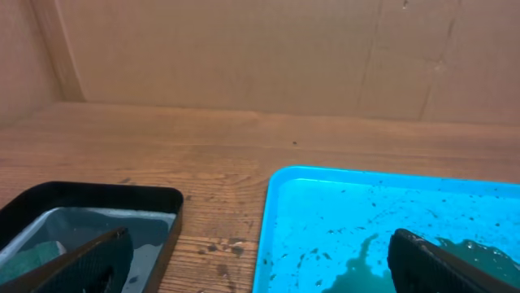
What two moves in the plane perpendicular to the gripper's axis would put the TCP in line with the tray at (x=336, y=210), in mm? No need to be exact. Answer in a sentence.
Move the gripper 98 mm right and 148 mm down.
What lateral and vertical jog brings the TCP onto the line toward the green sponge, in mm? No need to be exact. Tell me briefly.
Roughly 206 mm left and 122 mm down.
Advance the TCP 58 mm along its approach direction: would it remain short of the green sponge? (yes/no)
yes
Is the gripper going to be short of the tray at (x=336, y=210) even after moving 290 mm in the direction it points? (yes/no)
no
